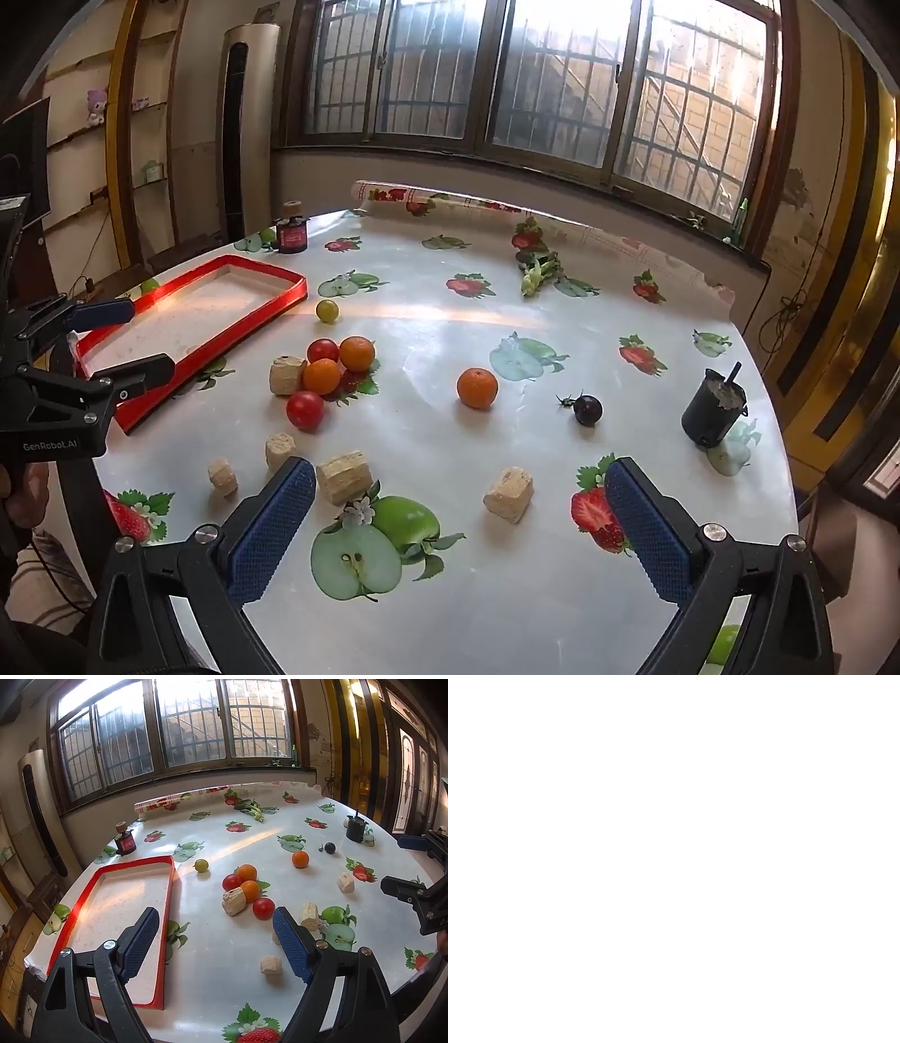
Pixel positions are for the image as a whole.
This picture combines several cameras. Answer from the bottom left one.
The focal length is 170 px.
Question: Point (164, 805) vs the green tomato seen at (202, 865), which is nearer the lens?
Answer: the green tomato seen at (202, 865)

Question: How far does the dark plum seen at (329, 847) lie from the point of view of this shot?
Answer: 34 cm

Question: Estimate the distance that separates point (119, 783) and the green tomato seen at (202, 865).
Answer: 163 cm

